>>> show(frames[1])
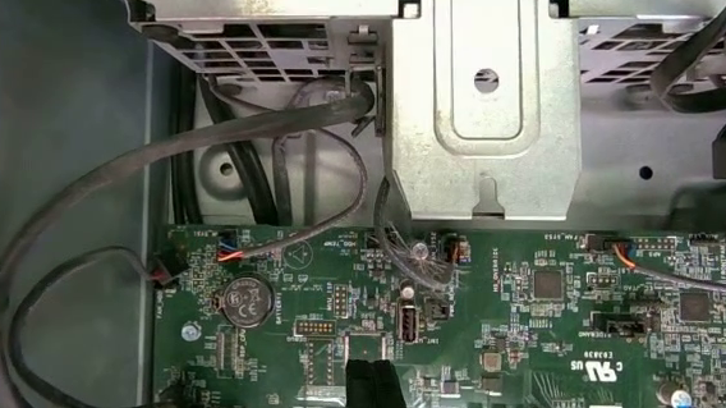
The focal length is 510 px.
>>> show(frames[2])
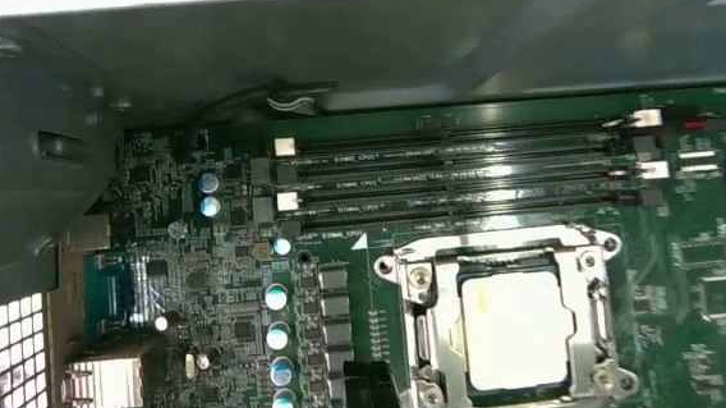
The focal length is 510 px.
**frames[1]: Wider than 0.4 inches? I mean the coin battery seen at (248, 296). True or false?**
true

